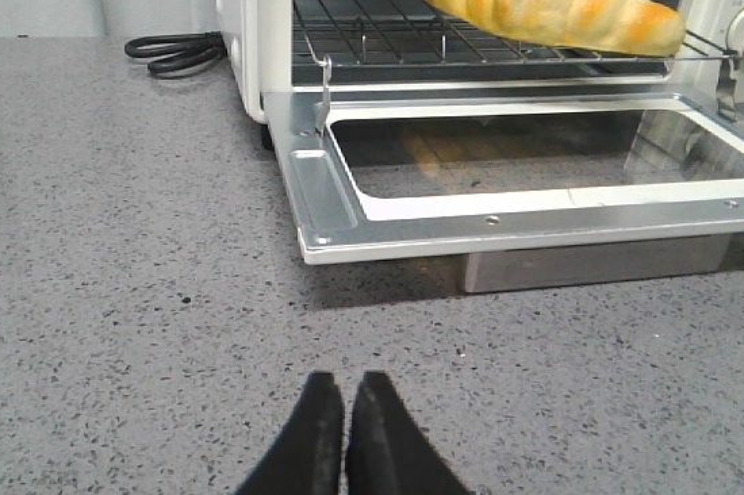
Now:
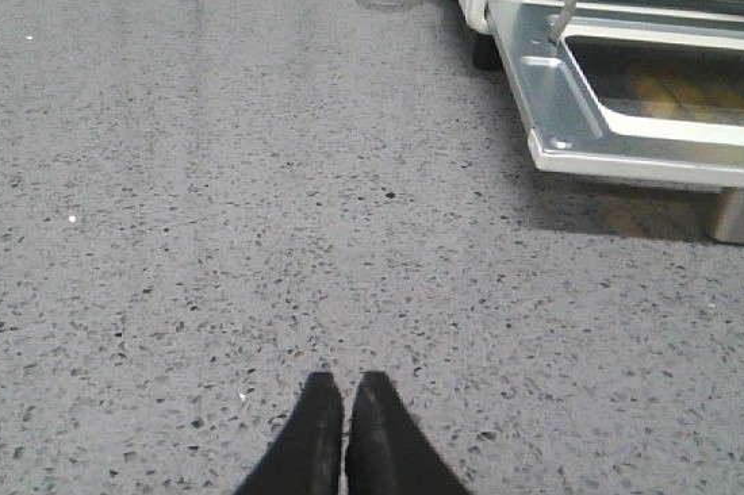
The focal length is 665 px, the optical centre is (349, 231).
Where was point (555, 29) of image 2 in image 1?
[319, 119]
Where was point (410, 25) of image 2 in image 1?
[203, 109]
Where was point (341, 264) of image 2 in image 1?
[139, 384]
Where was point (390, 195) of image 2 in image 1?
[186, 300]
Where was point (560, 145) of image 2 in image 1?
[322, 241]
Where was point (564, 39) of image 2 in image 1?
[330, 126]
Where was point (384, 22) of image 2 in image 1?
[178, 109]
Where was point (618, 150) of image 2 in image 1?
[370, 237]
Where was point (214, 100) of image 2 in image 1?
[3, 225]
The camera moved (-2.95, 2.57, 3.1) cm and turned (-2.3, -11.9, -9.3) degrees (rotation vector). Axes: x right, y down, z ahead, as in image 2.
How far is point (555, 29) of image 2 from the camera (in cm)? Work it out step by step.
Same point in image 1: (319, 119)
Lens distortion: small
Without the rotation = (319, 119) rotated by (2.3, 11.9, 9.3) degrees = (479, 97)
Disparity in x = 479 - 555 = -76 px
Pixels from centre = 479 - 349 = 130 px
Depth = (focal length * move right - pixels from centre * move ahead) / disparity = (665 * (-2.95) - 130 * 3.1) / (-76) = (-1961.75 - 403) / (-76) = -2364.75 / (-76) = 31.1 cm
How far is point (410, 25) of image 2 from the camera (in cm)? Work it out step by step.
Same point in image 1: (203, 109)
Lens distortion: small
Without the rotation = (203, 109) rotated by (2.3, 11.9, 9.3) degrees = (366, 73)
Disparity in y = 73 - 25 = 48 px
Pixels from centre = 73 - 231 = -158 px
Depth = (focal length * move down - pixels from centre * move ahead) / disparity = (665 * 2.57 - (-158) * 3.1) / 48 = (1709.05 - (-489.8)) / 48 = 2198.85 / 48 = 45.8 cm
